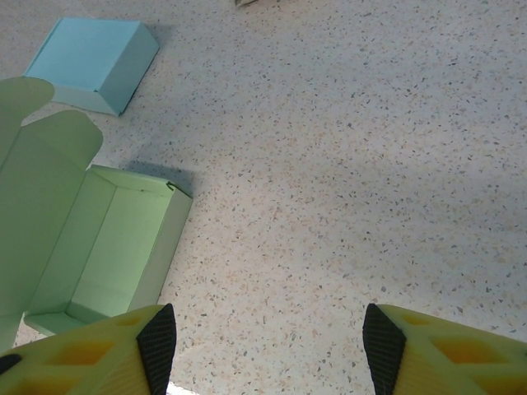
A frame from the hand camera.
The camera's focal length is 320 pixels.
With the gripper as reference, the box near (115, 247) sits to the left.
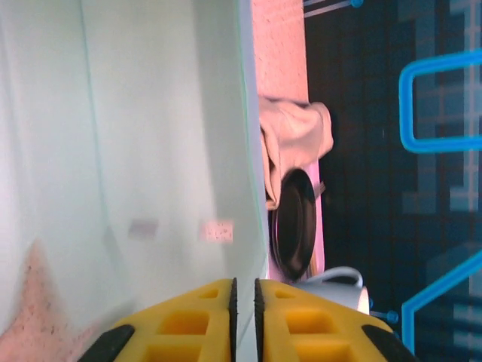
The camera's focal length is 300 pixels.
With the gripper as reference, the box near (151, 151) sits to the left.
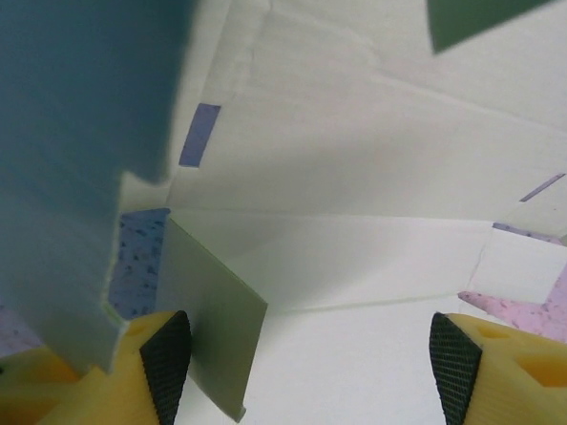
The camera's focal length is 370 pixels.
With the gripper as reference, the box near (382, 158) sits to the right.
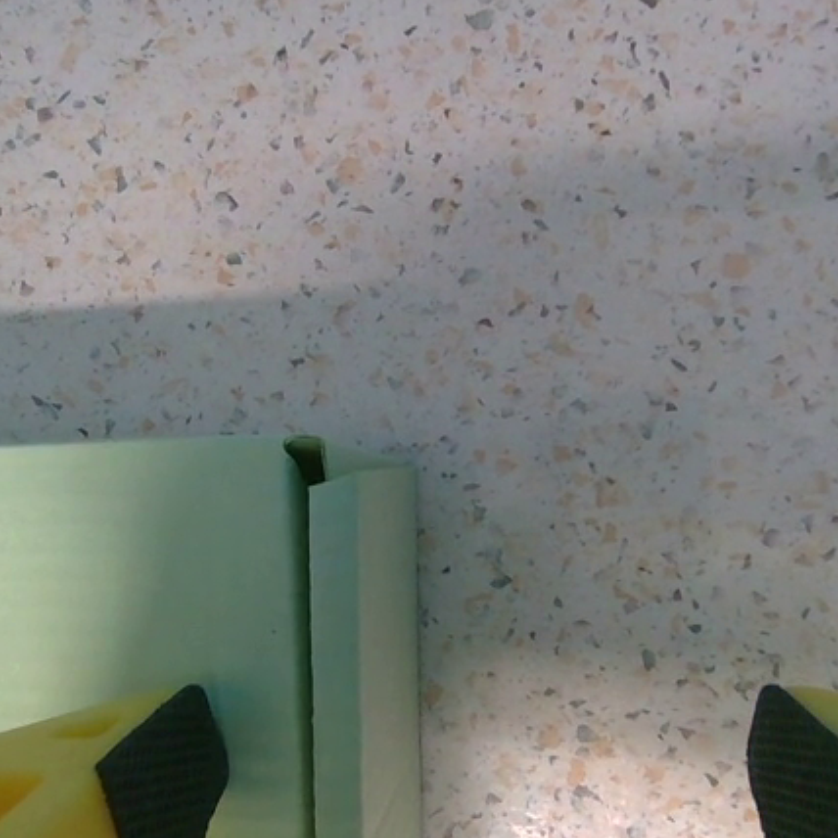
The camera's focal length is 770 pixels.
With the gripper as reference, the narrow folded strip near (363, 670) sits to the left.
